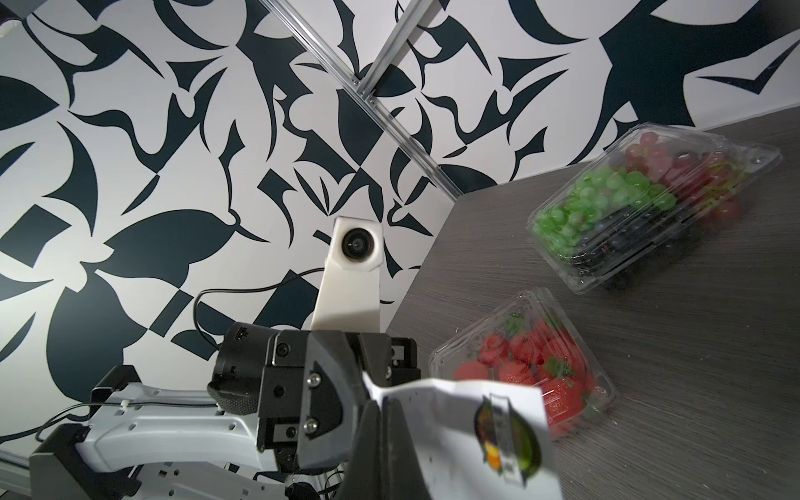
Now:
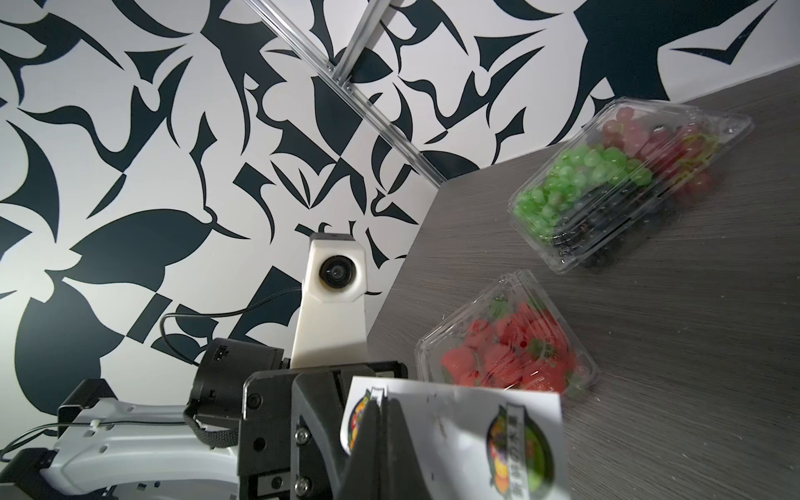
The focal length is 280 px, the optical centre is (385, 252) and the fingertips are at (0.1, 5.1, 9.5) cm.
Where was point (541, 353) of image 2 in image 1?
[558, 372]
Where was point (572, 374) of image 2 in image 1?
[589, 395]
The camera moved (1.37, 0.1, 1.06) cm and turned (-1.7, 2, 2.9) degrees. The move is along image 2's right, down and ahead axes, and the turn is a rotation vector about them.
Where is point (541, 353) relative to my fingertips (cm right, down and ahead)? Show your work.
Match in image 1: (558, 372)
Lens distortion: small
Without the rotation = (558, 372) rotated by (1.7, -2, -2.9) degrees = (548, 352)
Disparity in x = 548 - 541 = 7 px, too small to triangulate
Depth: about 29.4 cm
Right of the camera: about 16.4 cm
Down from the camera: about 9.9 cm
Offset = (right, down, depth) - fingertips = (16.4, 9.9, 29.4) - (0.1, 5.1, 9.5) = (16.3, 4.8, 19.9) cm
Between the fingers? no
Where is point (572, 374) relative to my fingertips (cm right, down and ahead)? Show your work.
Match in image 1: (589, 395)
Lens distortion: small
Without the rotation = (589, 395) rotated by (1.7, -2, -2.9) degrees = (578, 372)
Disparity in x = 578 - 572 = 6 px, too small to triangulate
Depth: about 27.2 cm
Right of the camera: about 18.2 cm
Down from the camera: about 11.0 cm
Offset = (right, down, depth) - fingertips = (18.2, 11.0, 27.2) - (0.1, 5.1, 9.5) = (18.1, 5.9, 17.7) cm
Between the fingers? no
